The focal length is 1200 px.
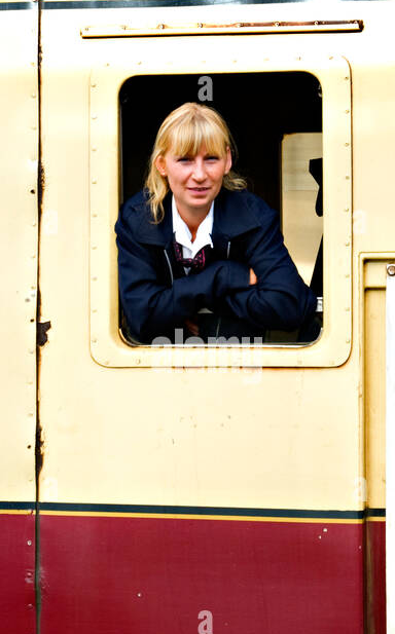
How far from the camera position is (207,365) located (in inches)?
115

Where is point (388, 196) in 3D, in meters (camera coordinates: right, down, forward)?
(0.46, -0.29, 2.90)

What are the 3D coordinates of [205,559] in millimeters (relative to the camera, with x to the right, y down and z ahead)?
(19, 590, 2876)

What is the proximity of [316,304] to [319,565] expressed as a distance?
2.38 ft

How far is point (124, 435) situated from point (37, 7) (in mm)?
1089

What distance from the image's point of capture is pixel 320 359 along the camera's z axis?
2877 mm

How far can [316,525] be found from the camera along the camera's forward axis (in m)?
2.84

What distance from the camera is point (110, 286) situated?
299 cm

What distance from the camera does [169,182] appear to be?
3.10m

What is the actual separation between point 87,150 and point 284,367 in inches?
28.7

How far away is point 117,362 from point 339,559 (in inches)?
28.5

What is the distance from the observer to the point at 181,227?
10.3 feet

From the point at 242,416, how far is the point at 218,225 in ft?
1.82

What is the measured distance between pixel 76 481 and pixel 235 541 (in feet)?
1.38

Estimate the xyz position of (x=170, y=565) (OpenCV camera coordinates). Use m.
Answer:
(-0.07, 0.61, 2.89)

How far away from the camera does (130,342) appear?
301 centimetres

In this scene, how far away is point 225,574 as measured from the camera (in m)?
2.87

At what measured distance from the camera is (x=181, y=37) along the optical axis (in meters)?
3.00
